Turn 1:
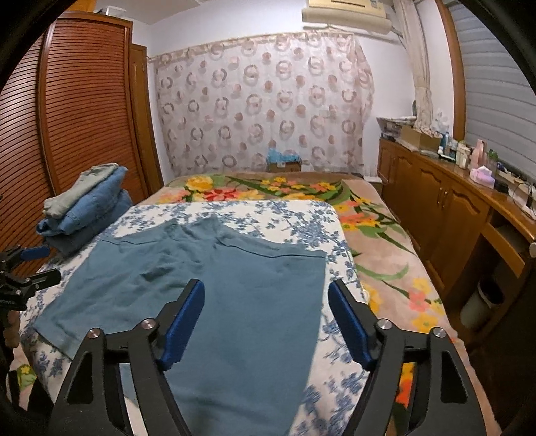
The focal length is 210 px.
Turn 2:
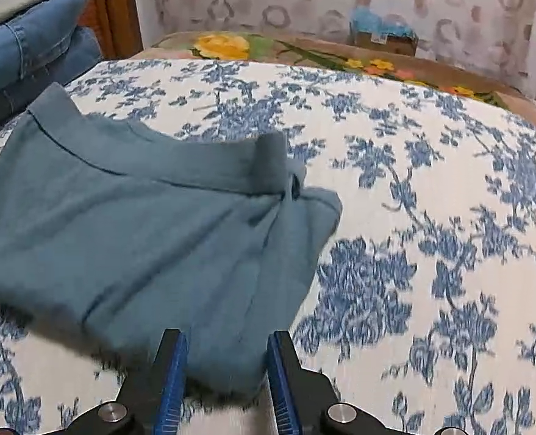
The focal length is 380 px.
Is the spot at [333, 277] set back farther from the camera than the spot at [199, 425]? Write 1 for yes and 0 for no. 1
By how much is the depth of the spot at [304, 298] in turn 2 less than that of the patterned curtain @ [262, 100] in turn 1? 5.8 ft.
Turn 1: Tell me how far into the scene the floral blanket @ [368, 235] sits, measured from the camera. 2.6 ft.
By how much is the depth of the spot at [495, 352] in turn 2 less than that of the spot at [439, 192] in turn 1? 3.1 ft.
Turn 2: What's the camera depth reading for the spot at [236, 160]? 0.7 ft.
